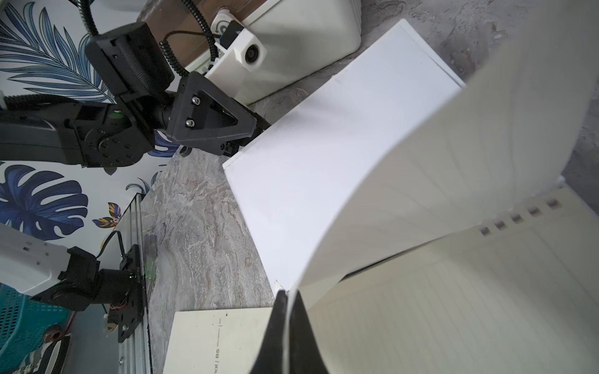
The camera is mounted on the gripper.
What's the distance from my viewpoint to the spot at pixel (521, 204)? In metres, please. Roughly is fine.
0.16 m.
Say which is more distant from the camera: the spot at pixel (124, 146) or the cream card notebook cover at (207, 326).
The cream card notebook cover at (207, 326) is further.
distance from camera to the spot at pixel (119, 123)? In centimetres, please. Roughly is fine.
That's 22 cm.
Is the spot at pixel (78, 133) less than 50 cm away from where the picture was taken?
yes
